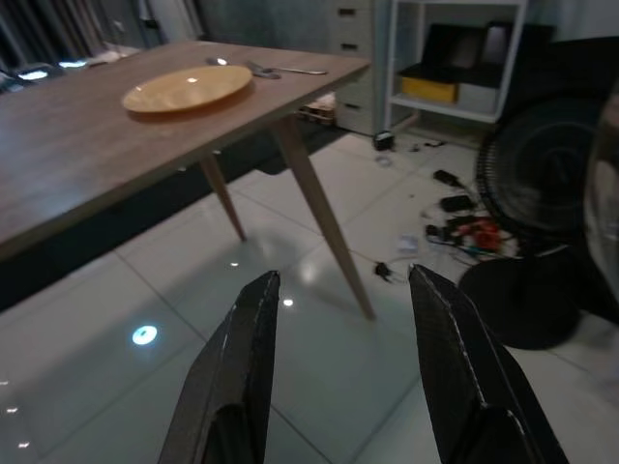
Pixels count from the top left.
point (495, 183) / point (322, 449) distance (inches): 27
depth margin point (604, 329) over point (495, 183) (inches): 6
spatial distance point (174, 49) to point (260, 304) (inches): 42
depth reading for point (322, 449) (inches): 33
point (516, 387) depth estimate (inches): 3
